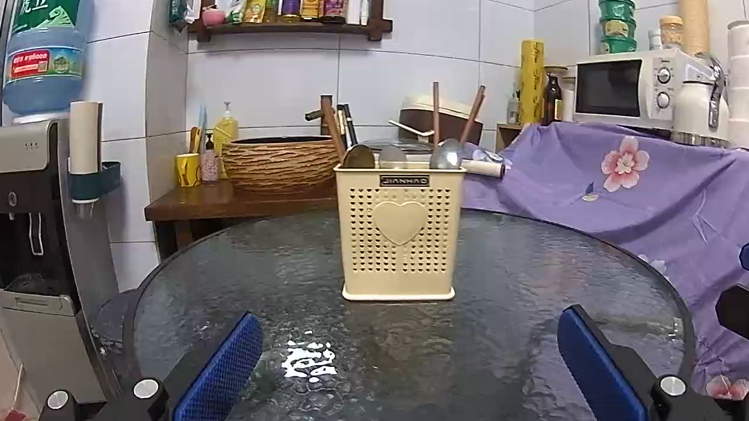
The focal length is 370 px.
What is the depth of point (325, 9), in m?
1.16
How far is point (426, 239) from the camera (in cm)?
41.6
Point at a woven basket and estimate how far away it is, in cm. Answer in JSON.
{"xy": [281, 163], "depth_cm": 93.5}
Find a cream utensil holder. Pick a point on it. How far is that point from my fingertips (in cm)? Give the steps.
Where the fingertips would meet: at (409, 301), depth ≈ 13.1 cm
Cream utensil holder: at (401, 236), depth ≈ 41.1 cm
Ahead = object depth − fingertip depth = 41.1 − 13.1 = 28.0 cm
Right of the fingertips ≈ -1.0 cm
Down from the fingertips ≈ 0.0 cm
Straight-line distance = √(ahead² + right² + down²) = √(28.0² + (-1.0)² + 0.0²) = 28.0 cm
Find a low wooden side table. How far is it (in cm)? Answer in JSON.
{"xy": [219, 203], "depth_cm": 87.3}
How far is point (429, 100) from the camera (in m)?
1.26
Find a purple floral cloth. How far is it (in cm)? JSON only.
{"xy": [683, 196], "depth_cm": 69.1}
